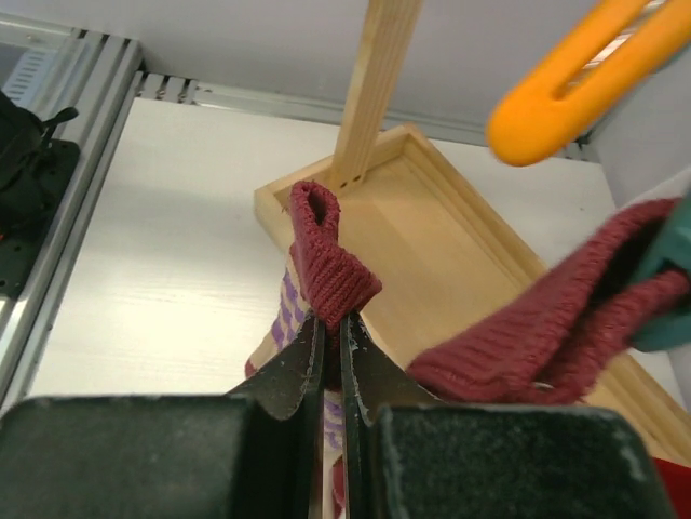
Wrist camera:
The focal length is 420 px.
[request] Is the striped sock seen at (325, 261) less than 7 cm away from where the picture was taken?
[reply] no
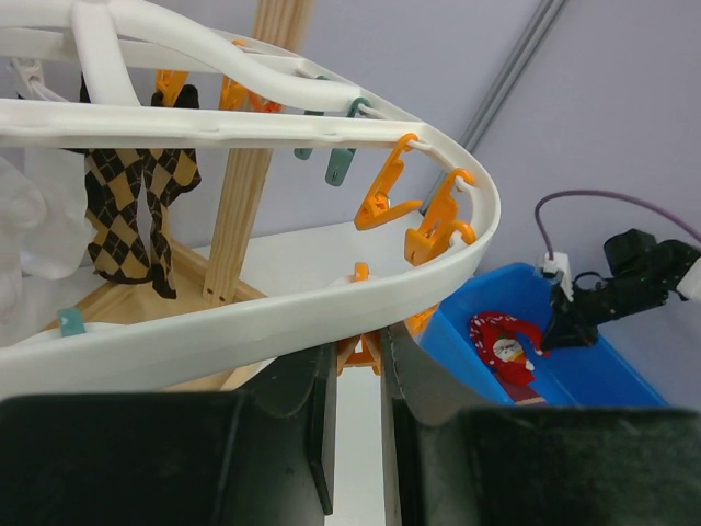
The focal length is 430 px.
[request] Is the dark argyle sock seen at (126, 209) less than 20 cm away from where the picture was taken?
[reply] no
